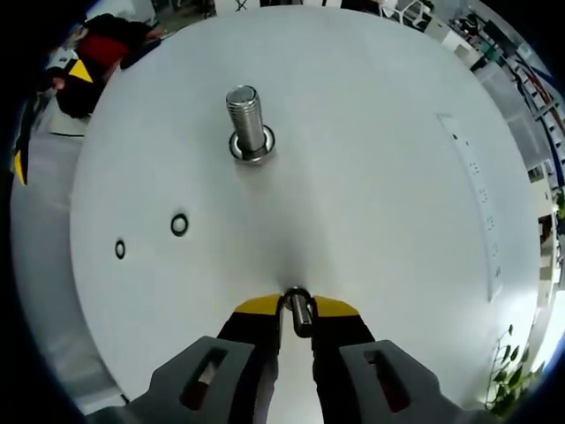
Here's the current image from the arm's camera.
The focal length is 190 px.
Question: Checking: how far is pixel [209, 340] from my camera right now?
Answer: 0.058 m

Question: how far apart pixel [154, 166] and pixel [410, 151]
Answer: 0.257 m

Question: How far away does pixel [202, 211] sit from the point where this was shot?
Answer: 0.138 m

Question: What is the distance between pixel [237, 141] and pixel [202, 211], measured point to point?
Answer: 0.061 m

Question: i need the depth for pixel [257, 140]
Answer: 0.119 m

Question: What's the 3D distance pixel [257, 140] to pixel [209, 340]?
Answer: 0.119 m

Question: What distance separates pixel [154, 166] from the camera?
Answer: 0.144 m

